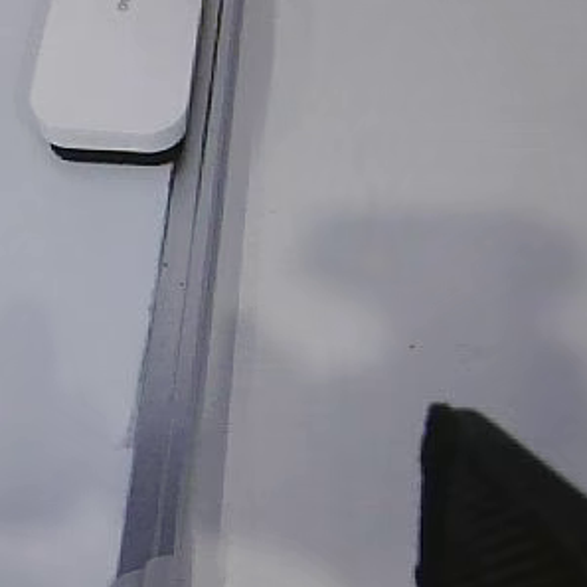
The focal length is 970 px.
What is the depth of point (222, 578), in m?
0.31
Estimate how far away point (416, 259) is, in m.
0.37
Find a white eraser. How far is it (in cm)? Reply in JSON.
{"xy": [111, 95], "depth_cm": 36.7}
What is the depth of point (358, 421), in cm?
33.6
